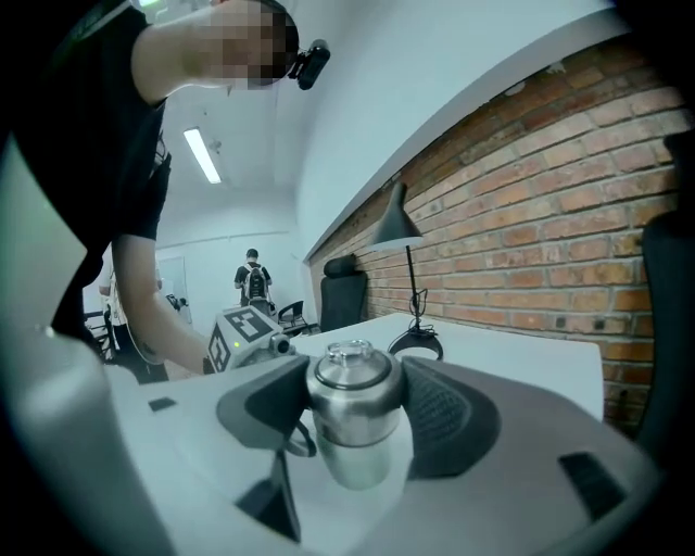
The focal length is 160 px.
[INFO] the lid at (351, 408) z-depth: 0.069 meters.
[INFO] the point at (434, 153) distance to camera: 0.515 meters.
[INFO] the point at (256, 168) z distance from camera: 2.634 meters.
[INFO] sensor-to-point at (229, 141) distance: 1.767 meters.
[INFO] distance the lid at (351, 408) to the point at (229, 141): 3.322 meters.
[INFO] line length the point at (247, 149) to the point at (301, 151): 0.931 meters.
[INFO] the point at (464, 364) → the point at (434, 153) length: 0.716 meters.
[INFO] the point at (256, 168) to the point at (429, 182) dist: 3.453 meters.
